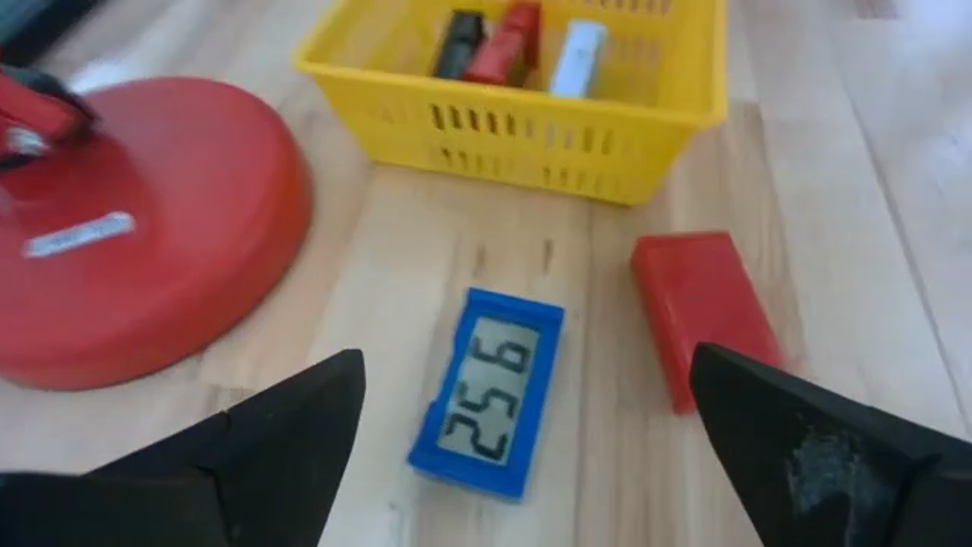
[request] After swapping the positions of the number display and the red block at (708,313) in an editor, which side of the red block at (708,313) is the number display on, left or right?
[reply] Right
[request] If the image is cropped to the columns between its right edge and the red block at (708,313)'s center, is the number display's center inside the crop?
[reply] No
